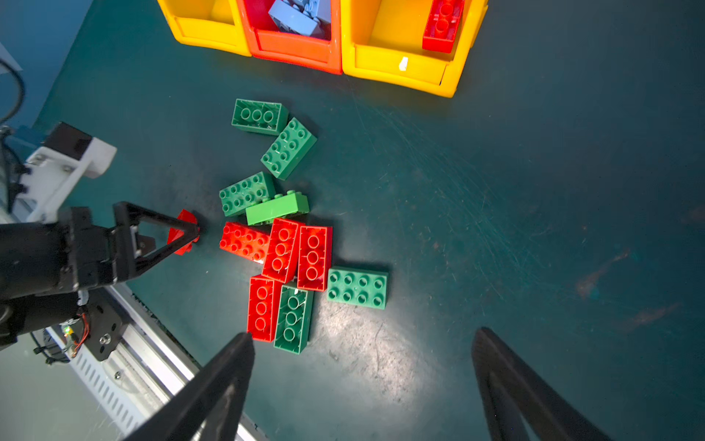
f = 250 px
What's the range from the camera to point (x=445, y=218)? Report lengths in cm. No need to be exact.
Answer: ~26 cm
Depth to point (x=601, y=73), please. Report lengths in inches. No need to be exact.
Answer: ~9 in
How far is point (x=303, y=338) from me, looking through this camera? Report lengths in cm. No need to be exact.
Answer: ~27 cm
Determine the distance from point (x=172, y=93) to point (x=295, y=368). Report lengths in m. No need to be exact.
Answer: ~0.39 m
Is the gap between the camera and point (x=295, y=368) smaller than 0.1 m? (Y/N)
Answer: N
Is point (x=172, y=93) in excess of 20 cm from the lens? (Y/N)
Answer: Y
